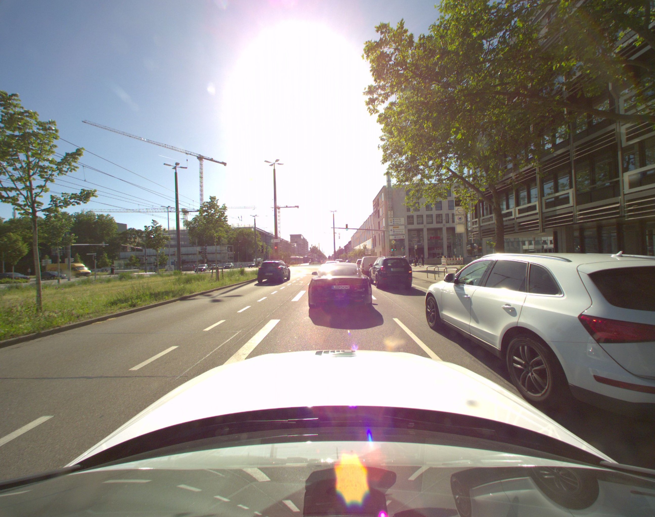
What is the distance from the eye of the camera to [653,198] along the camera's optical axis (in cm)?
1188

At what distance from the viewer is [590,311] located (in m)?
2.13

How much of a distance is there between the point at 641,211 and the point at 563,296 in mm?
16999

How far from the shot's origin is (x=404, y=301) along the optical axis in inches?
345

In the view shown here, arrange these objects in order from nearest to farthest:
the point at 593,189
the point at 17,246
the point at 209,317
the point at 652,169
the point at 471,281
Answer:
the point at 471,281 < the point at 209,317 < the point at 652,169 < the point at 593,189 < the point at 17,246

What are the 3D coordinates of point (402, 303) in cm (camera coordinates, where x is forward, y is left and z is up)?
(849, -243, -158)

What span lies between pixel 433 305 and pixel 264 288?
1015cm

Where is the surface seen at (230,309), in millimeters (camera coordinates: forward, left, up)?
(7835, 3262, -1656)

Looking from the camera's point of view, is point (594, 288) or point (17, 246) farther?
point (17, 246)

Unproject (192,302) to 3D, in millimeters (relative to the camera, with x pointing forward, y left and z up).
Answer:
(9289, 5271, -1701)

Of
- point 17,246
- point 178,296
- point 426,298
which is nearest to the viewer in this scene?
point 426,298

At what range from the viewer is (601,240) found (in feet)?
59.6

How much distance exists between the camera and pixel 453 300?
4.41 meters

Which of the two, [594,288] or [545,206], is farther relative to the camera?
[545,206]

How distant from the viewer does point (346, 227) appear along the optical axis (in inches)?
1262

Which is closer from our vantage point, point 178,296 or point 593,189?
point 178,296

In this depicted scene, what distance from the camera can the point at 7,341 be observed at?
15.1 feet

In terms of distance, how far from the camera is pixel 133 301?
8.12m

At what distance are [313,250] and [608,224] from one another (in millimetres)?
61364

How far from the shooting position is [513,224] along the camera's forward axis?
22568 mm

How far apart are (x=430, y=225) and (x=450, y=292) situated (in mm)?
66351

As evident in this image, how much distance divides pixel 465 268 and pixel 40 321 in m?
9.41

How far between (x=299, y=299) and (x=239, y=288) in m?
5.43
